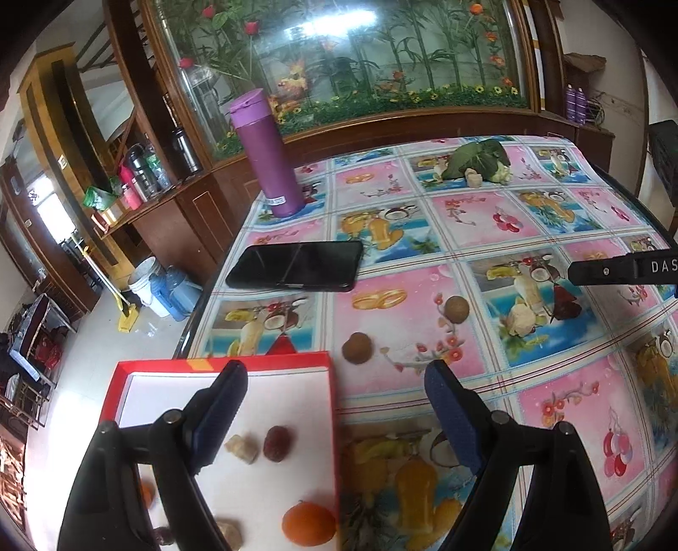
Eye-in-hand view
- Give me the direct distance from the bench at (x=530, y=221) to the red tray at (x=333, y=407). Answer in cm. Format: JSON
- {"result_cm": 33.6}
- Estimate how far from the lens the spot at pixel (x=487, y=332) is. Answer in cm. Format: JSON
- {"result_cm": 19.7}
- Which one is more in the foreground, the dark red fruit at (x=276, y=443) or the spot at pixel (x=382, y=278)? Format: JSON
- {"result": "dark red fruit at (x=276, y=443)"}
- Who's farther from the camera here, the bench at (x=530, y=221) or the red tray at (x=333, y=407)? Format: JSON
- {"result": "bench"}
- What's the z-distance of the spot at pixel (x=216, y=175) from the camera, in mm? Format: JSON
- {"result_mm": 1185}
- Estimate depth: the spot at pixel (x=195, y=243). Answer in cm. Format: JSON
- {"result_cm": 133.1}
